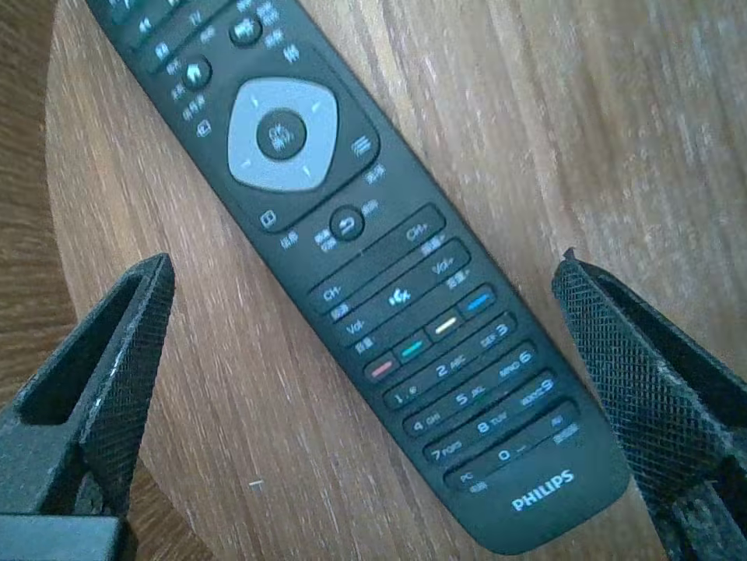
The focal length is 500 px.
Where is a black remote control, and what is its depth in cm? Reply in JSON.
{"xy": [399, 289], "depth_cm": 13.6}
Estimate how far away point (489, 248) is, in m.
0.147
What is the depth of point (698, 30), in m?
0.133
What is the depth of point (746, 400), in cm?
7.2
